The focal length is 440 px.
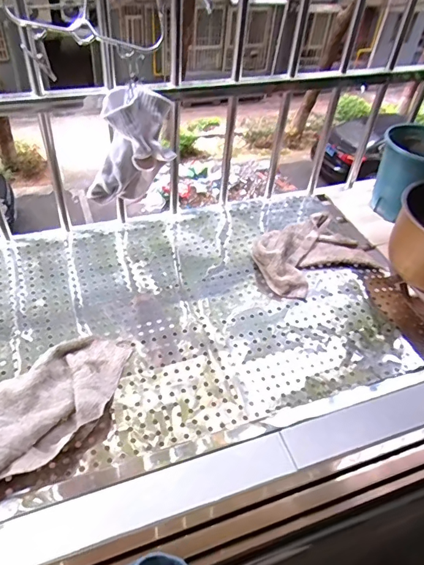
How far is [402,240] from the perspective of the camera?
82.2 cm

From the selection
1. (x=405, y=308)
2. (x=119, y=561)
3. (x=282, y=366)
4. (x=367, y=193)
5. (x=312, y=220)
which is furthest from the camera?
(x=367, y=193)

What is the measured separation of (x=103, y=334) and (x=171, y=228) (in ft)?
0.973

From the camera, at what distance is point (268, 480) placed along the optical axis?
589 mm

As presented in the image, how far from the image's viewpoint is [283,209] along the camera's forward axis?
99.3cm

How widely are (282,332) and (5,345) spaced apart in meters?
0.455

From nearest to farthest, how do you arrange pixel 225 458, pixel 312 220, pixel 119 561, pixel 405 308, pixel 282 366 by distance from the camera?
pixel 119 561
pixel 225 458
pixel 282 366
pixel 405 308
pixel 312 220

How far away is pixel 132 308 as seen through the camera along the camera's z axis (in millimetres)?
770

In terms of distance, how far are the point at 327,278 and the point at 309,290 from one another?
2.11 inches

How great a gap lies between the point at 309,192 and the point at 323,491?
0.687 m

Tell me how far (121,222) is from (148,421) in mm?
449

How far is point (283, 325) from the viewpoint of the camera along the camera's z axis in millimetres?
771

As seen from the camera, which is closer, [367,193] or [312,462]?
[312,462]

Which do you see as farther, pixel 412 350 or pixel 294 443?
pixel 412 350

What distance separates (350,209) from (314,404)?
1.693 feet

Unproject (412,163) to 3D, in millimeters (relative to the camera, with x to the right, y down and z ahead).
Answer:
(402, -239, 878)

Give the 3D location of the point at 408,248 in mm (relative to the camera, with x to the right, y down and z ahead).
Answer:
(360, -62, 805)

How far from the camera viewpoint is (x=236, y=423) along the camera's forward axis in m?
0.635

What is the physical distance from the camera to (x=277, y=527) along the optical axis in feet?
1.811

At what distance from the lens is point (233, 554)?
1.743ft

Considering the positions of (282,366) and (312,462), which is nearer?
(312,462)

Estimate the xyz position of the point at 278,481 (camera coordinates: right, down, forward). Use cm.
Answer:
(9.0, 26.9, 59.1)

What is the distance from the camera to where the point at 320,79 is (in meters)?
0.843
